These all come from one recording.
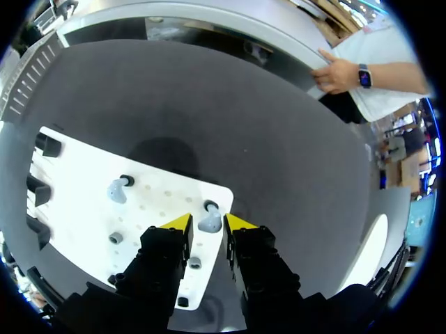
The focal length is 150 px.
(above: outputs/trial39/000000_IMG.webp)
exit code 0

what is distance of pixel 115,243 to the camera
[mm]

99 mm.

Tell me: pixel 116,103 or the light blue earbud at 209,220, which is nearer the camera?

The light blue earbud at 209,220.

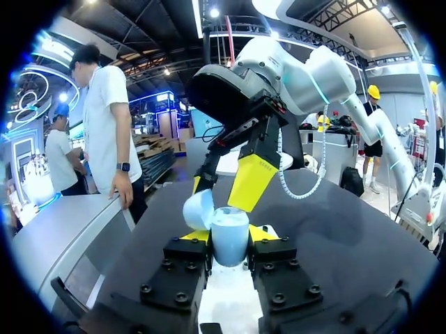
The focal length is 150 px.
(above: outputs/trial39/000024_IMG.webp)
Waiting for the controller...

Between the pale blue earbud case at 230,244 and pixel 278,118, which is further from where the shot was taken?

Pixel 278,118.

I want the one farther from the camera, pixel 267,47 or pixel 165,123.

Pixel 165,123.

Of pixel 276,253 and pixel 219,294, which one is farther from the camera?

Pixel 219,294.

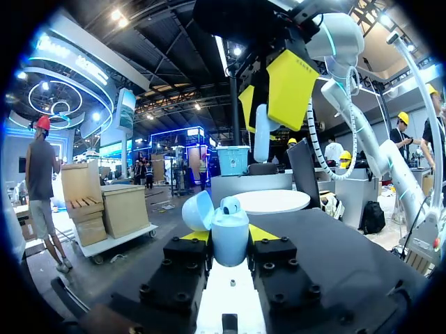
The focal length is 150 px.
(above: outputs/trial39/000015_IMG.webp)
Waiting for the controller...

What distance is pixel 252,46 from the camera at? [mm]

95 mm.

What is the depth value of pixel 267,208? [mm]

829 mm.

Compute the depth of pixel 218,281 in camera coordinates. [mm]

234 mm.

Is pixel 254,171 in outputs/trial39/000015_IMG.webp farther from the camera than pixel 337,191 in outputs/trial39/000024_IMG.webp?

Yep.

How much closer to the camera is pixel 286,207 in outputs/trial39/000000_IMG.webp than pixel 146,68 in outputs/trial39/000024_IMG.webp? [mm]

3818 mm.

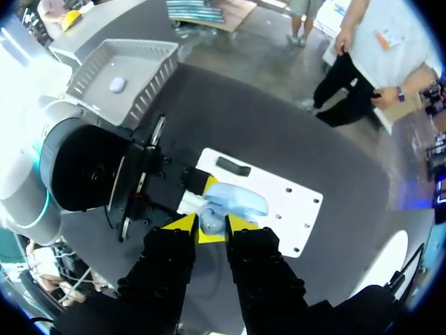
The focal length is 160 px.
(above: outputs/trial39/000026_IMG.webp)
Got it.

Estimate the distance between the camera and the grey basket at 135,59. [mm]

352 mm.

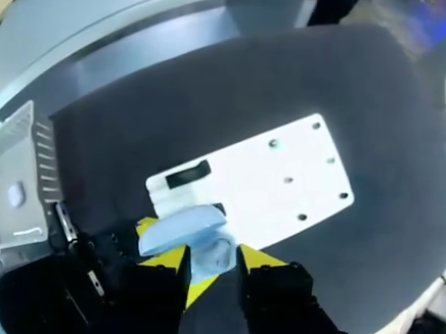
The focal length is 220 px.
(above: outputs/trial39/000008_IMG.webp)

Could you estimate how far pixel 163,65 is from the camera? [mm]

339 mm.

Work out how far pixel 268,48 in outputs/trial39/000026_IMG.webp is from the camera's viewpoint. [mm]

1142 mm.

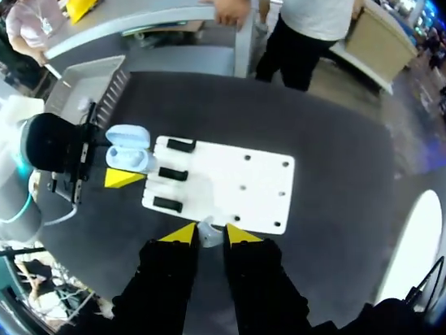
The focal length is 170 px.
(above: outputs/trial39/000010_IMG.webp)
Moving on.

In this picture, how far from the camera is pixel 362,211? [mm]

303 mm.

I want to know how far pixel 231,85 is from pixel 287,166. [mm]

226 mm.

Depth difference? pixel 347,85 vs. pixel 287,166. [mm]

672 mm.

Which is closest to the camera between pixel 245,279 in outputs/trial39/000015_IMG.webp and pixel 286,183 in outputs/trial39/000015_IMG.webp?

Pixel 245,279 in outputs/trial39/000015_IMG.webp.

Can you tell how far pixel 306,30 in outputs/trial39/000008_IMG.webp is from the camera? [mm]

350 mm.

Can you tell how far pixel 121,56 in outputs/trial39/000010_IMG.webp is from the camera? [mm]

334 mm.

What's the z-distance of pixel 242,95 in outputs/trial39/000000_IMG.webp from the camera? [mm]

161 mm.

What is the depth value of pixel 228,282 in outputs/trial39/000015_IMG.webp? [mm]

231 mm.

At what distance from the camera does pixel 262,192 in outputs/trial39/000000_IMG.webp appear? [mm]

147 mm.

